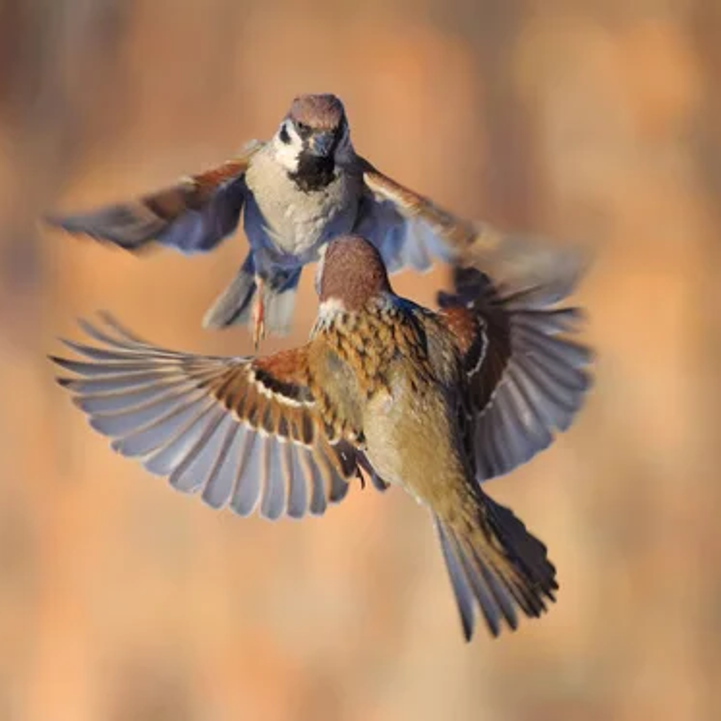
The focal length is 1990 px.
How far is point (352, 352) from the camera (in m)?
0.680
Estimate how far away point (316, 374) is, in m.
0.682
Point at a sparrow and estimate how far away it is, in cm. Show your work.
Pixel: (362, 414)
Edge pixels: (60, 383), (563, 430)
Apparent span = √((563 − 60)² + (430 − 383)²) = 505 px
Actual span ≈ 17.5 cm
Distance = focal length × actual span / apparent span = 1990 × 17.5 / 505 = 69.0 cm
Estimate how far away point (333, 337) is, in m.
0.680
